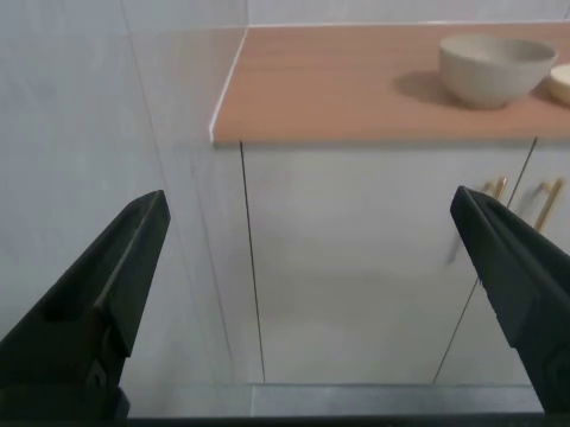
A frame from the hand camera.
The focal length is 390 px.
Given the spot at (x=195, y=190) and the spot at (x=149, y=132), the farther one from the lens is the spot at (x=195, y=190).
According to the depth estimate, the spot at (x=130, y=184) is 23 cm from the camera.
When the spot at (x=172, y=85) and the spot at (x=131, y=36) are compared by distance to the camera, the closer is the spot at (x=131, y=36).
